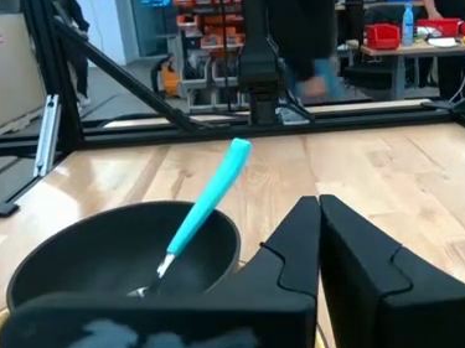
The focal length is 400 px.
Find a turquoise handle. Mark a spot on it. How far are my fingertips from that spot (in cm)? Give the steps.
Where the fingertips would meet: pixel (316, 211), depth ≈ 10.9 cm
Turquoise handle: pixel (234, 160), depth ≈ 32.9 cm
Ahead = object depth − fingertip depth = 32.9 − 10.9 = 22.0 cm
Right of the fingertips ≈ -4.6 cm
Down from the fingertips ≈ -0.4 cm
Distance = √(ahead² + right² + down²) = √(22.0² + (-4.6)² + (-0.4)²) = 22.5 cm
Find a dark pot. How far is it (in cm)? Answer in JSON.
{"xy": [99, 258], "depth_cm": 31.8}
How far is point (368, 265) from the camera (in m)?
0.07
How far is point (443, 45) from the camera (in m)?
2.35
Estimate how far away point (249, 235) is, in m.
0.44
